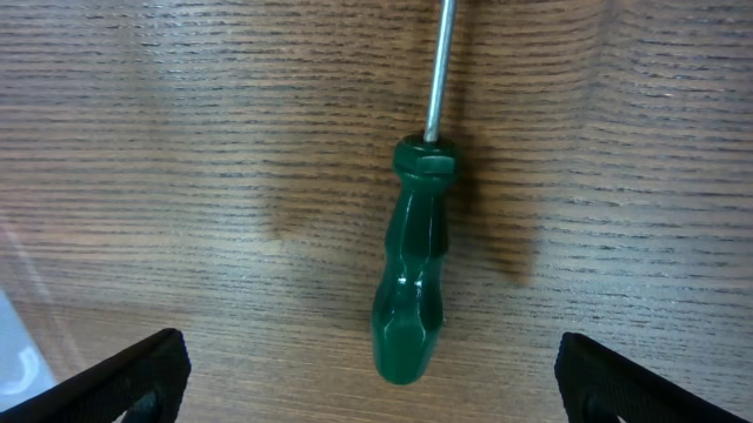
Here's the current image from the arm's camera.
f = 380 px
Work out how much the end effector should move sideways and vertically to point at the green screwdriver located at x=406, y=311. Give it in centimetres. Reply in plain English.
Needs 0.9 centimetres to the right and 0.7 centimetres up to point at the green screwdriver located at x=406, y=311.
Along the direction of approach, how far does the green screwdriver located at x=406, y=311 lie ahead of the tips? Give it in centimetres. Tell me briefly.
It's 0.6 centimetres.
